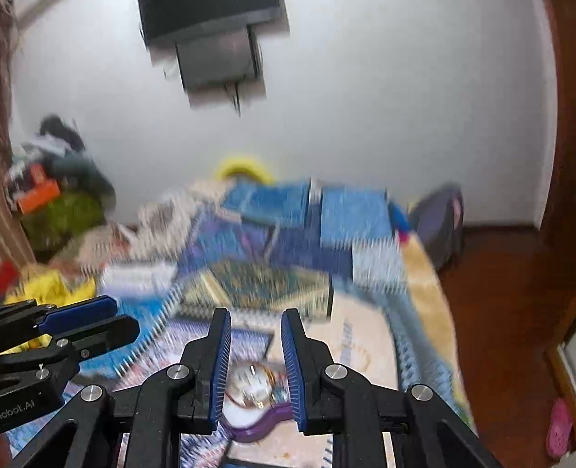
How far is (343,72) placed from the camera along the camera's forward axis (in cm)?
124.6

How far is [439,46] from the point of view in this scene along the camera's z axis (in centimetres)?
110.2

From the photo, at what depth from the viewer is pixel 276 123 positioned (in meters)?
1.403

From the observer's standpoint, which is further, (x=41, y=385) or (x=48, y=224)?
(x=48, y=224)

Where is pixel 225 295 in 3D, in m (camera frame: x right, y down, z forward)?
(-0.099, 0.099, 0.439)

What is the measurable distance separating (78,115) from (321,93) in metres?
1.532

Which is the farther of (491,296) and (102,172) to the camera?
(102,172)

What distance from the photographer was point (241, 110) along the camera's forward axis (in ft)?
4.519

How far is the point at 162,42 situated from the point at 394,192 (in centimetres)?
150.8

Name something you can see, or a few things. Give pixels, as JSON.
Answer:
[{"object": "wall TV", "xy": [210, 5]}]

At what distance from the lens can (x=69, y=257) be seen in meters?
1.001

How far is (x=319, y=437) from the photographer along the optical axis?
0.224 meters

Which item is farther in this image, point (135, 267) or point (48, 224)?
point (48, 224)

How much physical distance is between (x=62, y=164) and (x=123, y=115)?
483 mm

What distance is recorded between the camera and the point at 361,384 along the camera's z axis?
0.240ft

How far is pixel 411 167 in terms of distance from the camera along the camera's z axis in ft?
4.782

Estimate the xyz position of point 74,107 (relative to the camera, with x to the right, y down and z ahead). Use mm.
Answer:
(-1371, -876, 1344)

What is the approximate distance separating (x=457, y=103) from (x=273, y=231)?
51.64 inches
